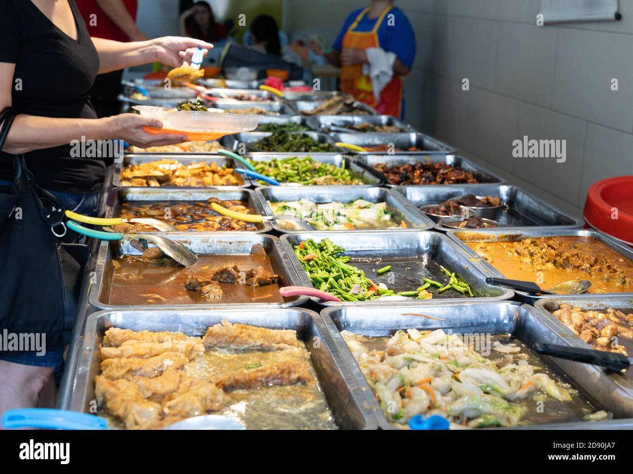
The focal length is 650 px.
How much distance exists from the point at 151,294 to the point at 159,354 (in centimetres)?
51

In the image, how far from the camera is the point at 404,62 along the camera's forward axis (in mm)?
6269

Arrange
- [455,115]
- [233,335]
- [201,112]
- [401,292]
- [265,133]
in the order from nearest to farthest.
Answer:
1. [233,335]
2. [401,292]
3. [201,112]
4. [265,133]
5. [455,115]

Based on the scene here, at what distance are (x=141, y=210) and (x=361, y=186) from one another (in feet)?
3.57

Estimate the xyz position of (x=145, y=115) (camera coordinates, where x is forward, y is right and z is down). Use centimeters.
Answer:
(268, -70, -50)

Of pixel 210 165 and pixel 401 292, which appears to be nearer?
pixel 401 292

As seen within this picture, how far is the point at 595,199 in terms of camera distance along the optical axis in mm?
2741

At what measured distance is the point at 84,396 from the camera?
1474 millimetres

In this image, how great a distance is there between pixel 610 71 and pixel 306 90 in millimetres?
2781

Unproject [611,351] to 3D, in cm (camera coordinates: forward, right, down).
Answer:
(187, 85, 33)

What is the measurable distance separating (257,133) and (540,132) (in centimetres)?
205

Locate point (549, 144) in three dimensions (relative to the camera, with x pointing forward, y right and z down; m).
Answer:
(4.62, 1.65, -0.66)

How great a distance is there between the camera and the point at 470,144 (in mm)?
5959

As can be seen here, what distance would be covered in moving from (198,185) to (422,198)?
3.76 feet

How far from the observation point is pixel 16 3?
2318 mm

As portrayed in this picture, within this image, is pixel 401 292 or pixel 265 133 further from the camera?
pixel 265 133

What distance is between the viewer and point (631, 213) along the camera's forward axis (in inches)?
111

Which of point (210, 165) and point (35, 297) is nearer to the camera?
point (35, 297)

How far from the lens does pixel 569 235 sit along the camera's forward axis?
275 centimetres

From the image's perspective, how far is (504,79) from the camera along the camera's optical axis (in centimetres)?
524

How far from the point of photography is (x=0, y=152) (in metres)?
2.53

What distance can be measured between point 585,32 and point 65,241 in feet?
10.9

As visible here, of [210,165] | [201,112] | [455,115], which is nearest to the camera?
[201,112]
